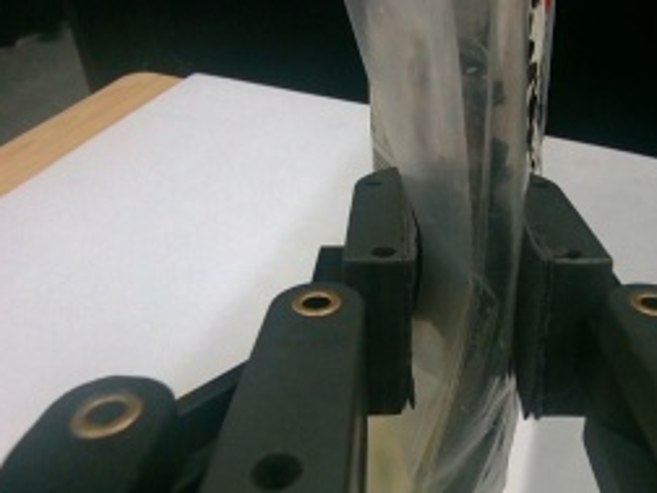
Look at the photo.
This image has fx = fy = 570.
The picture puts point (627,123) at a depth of 84 centimetres.
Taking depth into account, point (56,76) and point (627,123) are 210 centimetres apart.
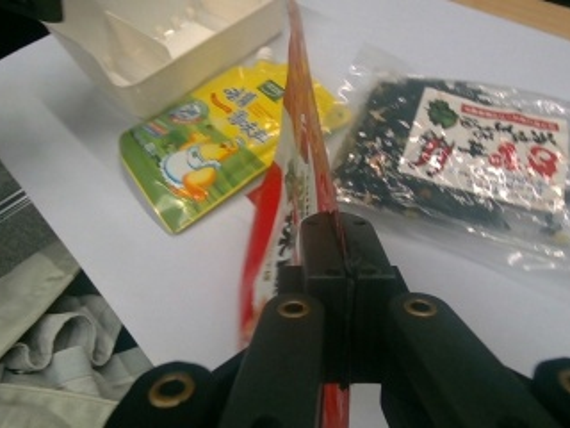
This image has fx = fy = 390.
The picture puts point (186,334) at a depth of 28 centimetres.
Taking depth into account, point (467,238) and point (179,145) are 26 centimetres apart.
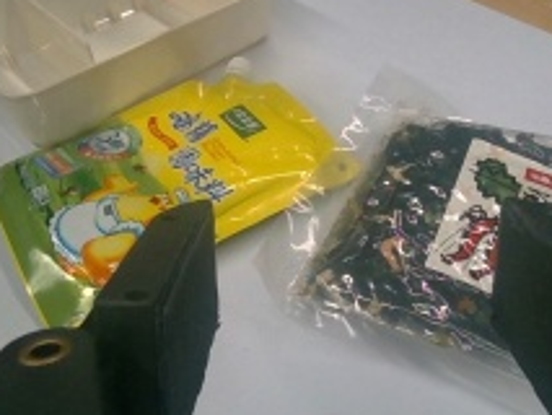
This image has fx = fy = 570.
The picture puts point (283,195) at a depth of 33 centimetres.
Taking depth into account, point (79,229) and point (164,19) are 25 centimetres apart.
